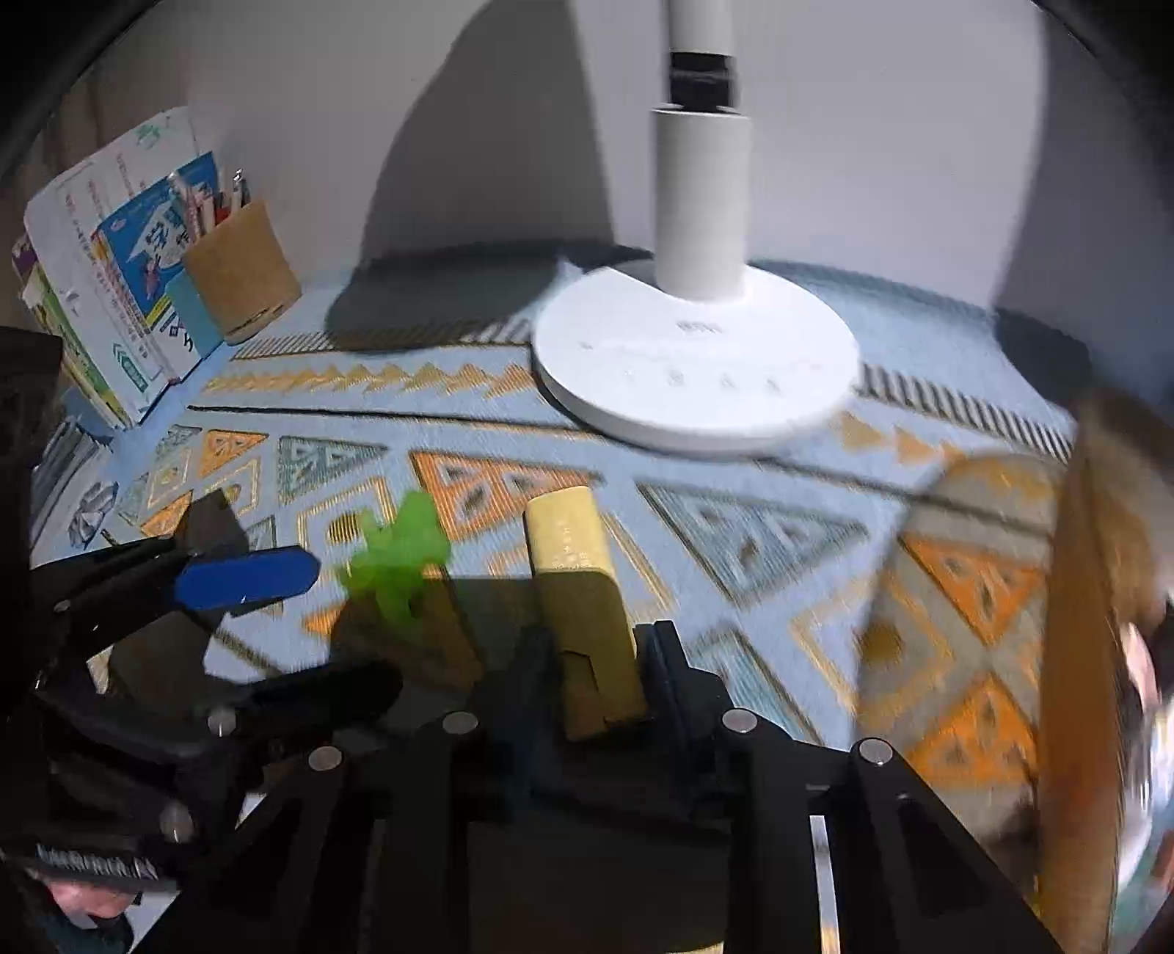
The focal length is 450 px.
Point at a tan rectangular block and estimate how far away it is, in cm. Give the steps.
Pixel: (580, 588)
Endpoints: (542, 621), (624, 603)
Apparent size = sqrt((624 - 542)^2 + (621 - 603)^2) = 84 px
Actual size ≈ 2.3 cm
Depth = focal length * actual size / apparent size = 450 * 2.3 / 84 = 12.3 cm
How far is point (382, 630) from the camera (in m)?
0.137
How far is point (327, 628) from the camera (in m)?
0.139
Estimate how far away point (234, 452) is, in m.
0.209
